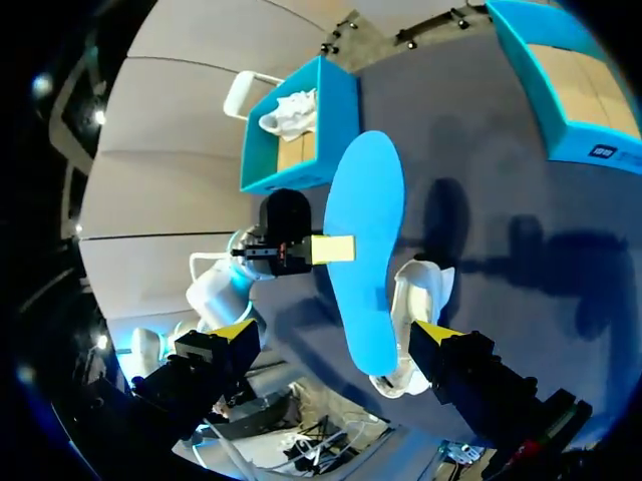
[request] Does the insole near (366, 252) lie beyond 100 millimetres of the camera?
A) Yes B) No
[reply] A)
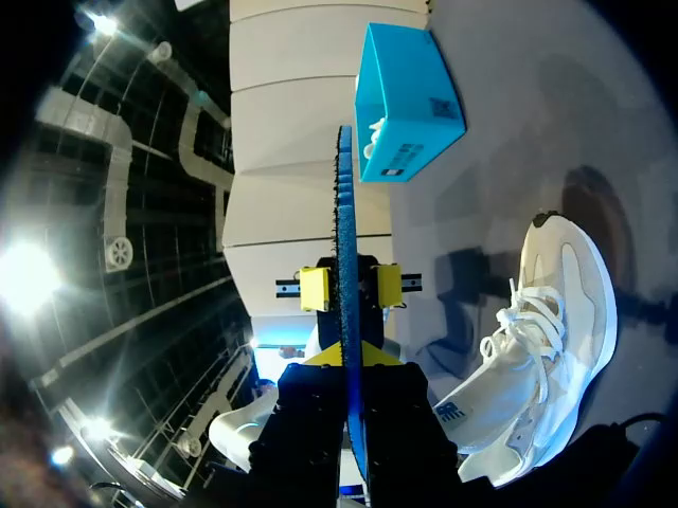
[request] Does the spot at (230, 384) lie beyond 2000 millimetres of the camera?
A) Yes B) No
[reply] A)
